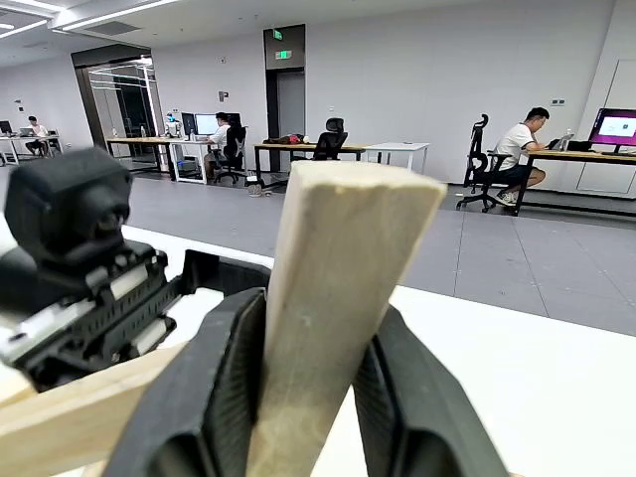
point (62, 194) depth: 0.113 m
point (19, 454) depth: 0.095 m
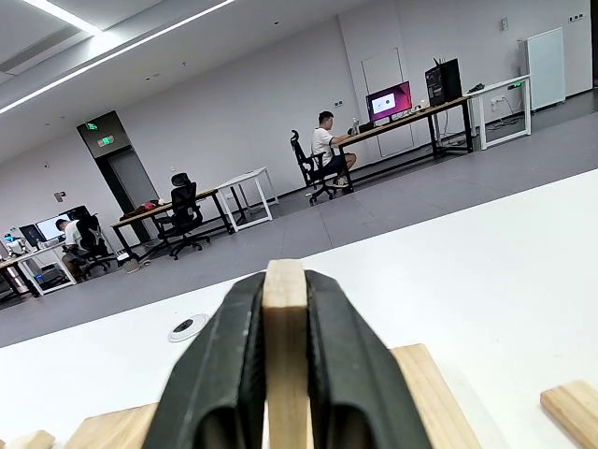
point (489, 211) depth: 0.392 m
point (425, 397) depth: 0.174 m
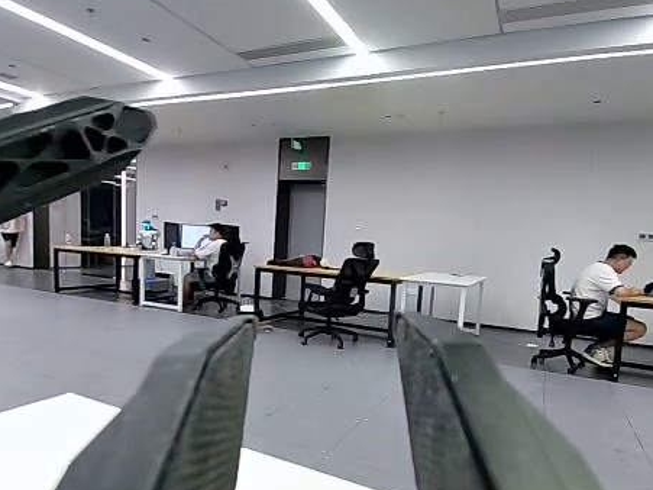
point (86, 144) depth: 0.177 m
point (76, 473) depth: 0.058 m
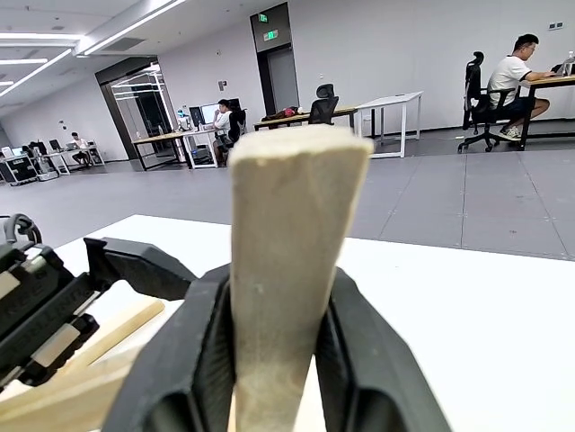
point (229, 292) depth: 0.073 m
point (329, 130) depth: 0.061 m
